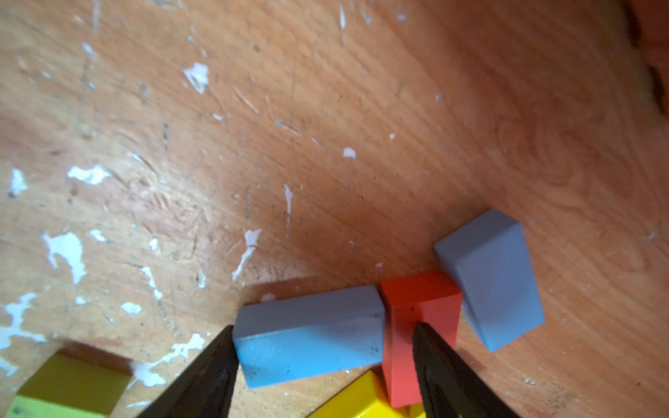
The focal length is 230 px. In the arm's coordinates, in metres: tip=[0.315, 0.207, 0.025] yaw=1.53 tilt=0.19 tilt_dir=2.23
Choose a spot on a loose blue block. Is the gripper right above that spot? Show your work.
Loose blue block: pixel (307, 337)
Going straight down, the gripper lands at: (329, 337)
Error right in the image ~ -0.008 m
Error up in the image ~ 0.006 m
Image right, in the arm's axes = (cos(yaw), sin(yaw)) = (cos(1.53), sin(1.53)) = (0.041, 0.999)
Image up, in the arm's axes = (-sin(yaw), cos(yaw)) = (-0.999, 0.041)
Move = error right * image right + error up * image up = -0.008 * (0.041, 0.999) + 0.006 * (-0.999, 0.041) = (-0.006, -0.008) m
New position = tip + move = (0.315, 0.207) + (-0.006, -0.008) = (0.309, 0.199) m
Length of the move = sqrt((-0.006)**2 + (-0.008)**2) = 0.010 m
Lined up (within 0.02 m)? 0.010 < 0.02, so yes
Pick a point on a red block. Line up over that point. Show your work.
Red block: pixel (419, 297)
Going straight down, the gripper lands at: (329, 337)
Error right in the image ~ 0.035 m
Error up in the image ~ 0.017 m
Image right, in the arm's axes = (cos(yaw), sin(yaw)) = (cos(1.53), sin(1.53)) = (0.041, 0.999)
Image up, in the arm's axes = (-sin(yaw), cos(yaw)) = (-0.999, 0.041)
Move = error right * image right + error up * image up = 0.035 * (0.041, 0.999) + 0.017 * (-0.999, 0.041) = (-0.016, 0.036) m
New position = tip + move = (0.315, 0.207) + (-0.016, 0.036) = (0.299, 0.243) m
Length of the move = sqrt((-0.016)**2 + 0.036**2) = 0.039 m
Lined up to begin with (within 0.02 m)? 0.039 >= 0.02, so no
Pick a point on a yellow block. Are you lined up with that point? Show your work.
Yellow block: pixel (362, 398)
Going straight down, the gripper lands at: (329, 337)
Error right in the image ~ 0.018 m
Error up in the image ~ -0.042 m
Image right, in the arm's axes = (cos(yaw), sin(yaw)) = (cos(1.53), sin(1.53)) = (0.041, 0.999)
Image up, in the arm's axes = (-sin(yaw), cos(yaw)) = (-0.999, 0.041)
Move = error right * image right + error up * image up = 0.018 * (0.041, 0.999) + (-0.042) * (-0.999, 0.041) = (0.043, 0.016) m
New position = tip + move = (0.315, 0.207) + (0.043, 0.016) = (0.358, 0.223) m
Length of the move = sqrt(0.043**2 + 0.016**2) = 0.046 m
Lined up (within 0.02 m)? 0.046 >= 0.02, so no
